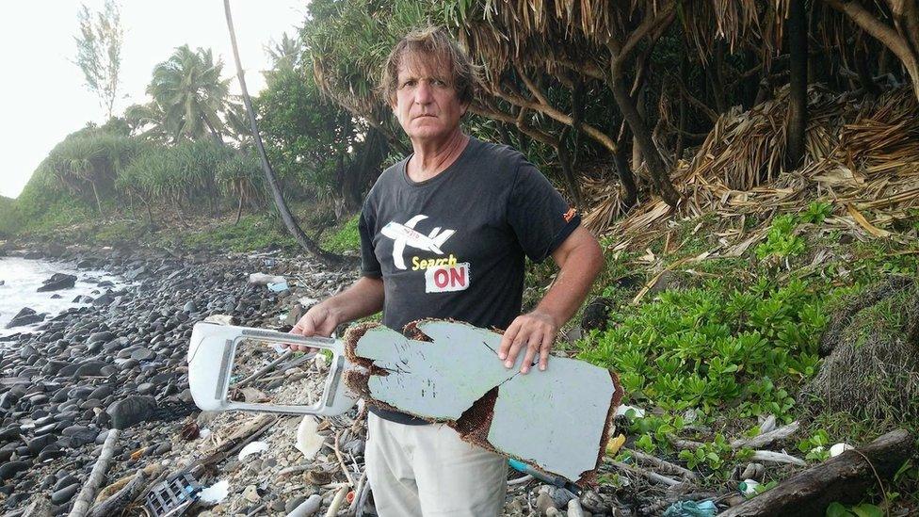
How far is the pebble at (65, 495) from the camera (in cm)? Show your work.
Endpoints: (50, 499), (80, 485)
Real size ≈ 24.5 cm
Apparent size = √((80 - 50)² + (499 - 485)²) = 33 px
Focal length ≈ 570 px
Distance = focal length · real size / apparent size = 570 · 24.5 / 33 = 423.2 cm
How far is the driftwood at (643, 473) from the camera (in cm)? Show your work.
Endpoints: (604, 460), (678, 485)
Real size ≈ 32.8 cm
Apparent size = √((678 - 604)² + (485 - 460)²) = 78 px
Distance = focal length · real size / apparent size = 570 · 32.8 / 78 = 239.7 cm
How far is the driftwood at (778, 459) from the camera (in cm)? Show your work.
Endpoints: (750, 456), (806, 463)
Real size ≈ 22.5 cm
Apparent size = √((806 - 750)² + (463 - 456)²) = 56 px
Distance = focal length · real size / apparent size = 570 · 22.5 / 56 = 229.0 cm
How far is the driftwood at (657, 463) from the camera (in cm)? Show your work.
Endpoints: (626, 451), (696, 477)
Real size ≈ 32.0 cm
Apparent size = √((696 - 626)² + (477 - 451)²) = 75 px
Distance = focal length · real size / apparent size = 570 · 32.0 / 75 = 243.2 cm
